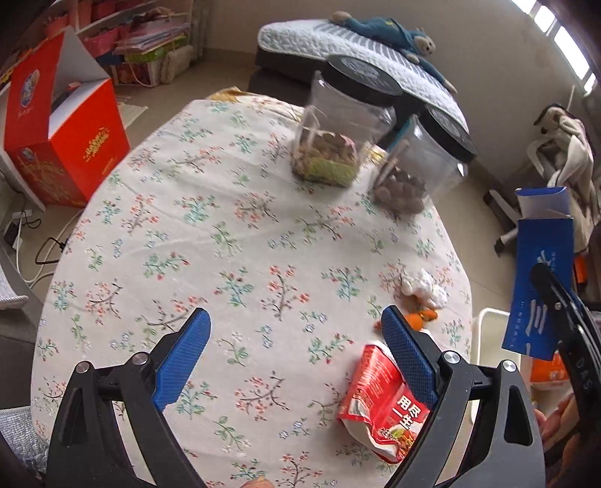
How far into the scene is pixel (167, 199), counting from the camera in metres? 0.256 meters.
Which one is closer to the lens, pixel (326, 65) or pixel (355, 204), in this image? Pixel (326, 65).
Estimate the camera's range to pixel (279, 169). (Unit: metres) 0.311 meters.
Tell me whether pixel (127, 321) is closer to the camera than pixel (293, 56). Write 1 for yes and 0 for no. 1
